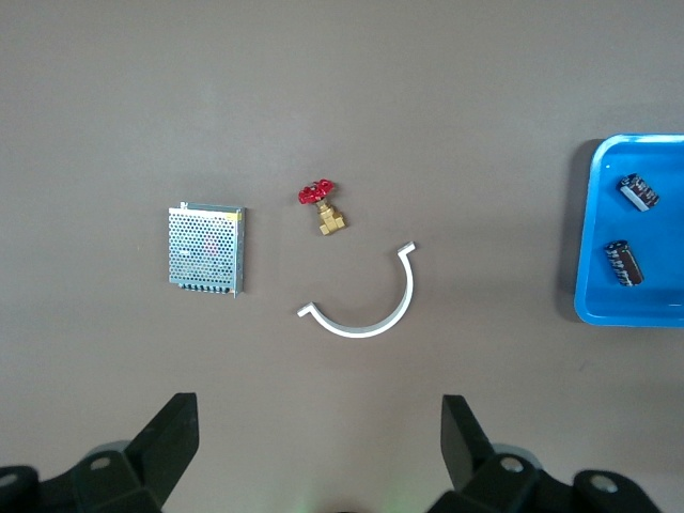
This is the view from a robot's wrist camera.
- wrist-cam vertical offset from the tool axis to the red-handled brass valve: 11.6 centimetres up
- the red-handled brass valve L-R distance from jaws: 3.2 centimetres left
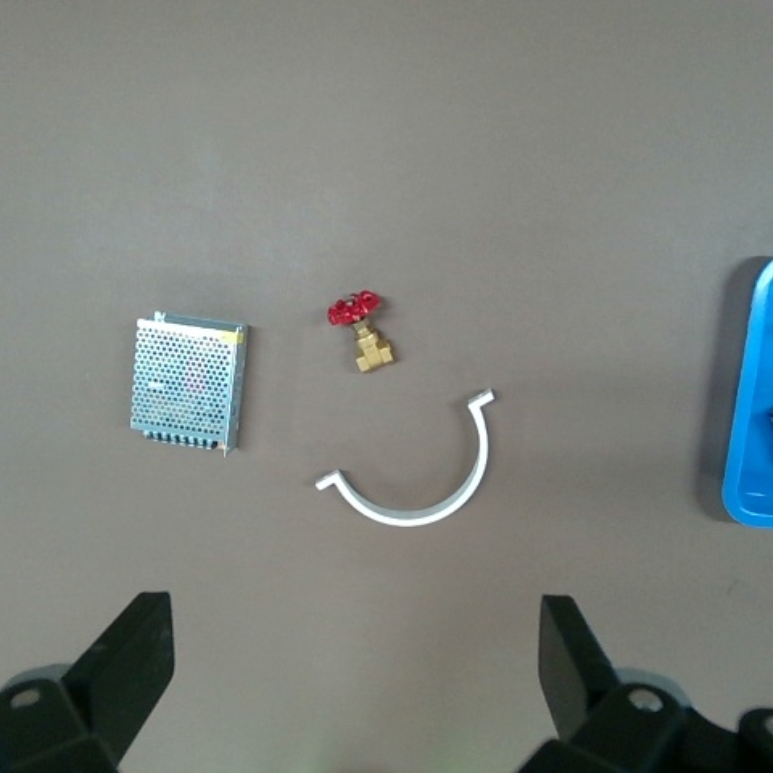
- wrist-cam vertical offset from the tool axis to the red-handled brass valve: 10.3 centimetres up
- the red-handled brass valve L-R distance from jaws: 3.1 centimetres left
